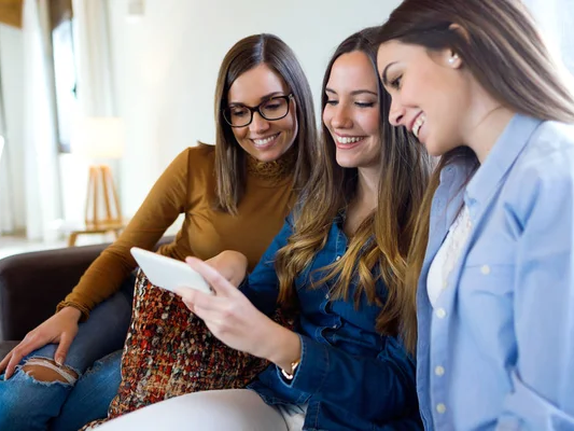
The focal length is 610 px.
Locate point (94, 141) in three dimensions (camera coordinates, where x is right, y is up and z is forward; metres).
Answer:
(-1.44, 0.55, 4.56)

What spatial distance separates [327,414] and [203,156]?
966 millimetres

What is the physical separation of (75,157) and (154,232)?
403 cm

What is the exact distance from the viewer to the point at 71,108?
625 centimetres

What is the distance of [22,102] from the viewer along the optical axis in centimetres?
682

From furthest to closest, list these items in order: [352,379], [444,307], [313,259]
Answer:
[313,259] → [352,379] → [444,307]

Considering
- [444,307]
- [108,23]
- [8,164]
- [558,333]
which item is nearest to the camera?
[558,333]

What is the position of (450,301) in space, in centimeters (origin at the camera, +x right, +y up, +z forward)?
(22, -12, 82)

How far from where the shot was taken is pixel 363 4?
2.18m

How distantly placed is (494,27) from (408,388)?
62cm

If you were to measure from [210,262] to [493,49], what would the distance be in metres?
0.74

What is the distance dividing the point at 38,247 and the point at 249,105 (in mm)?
4921

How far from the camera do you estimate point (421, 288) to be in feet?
3.09

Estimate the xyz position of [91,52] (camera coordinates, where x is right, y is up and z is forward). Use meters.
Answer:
(-1.74, 1.45, 5.42)

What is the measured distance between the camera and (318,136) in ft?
5.67

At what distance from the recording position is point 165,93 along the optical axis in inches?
168

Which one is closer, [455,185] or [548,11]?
[455,185]

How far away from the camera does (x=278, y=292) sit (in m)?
1.29

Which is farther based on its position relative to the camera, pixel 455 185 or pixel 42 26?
pixel 42 26

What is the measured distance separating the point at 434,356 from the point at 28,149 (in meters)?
6.17

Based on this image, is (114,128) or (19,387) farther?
(114,128)

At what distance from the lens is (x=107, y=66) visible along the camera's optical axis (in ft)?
18.0

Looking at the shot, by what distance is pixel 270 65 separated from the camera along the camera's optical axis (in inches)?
63.4
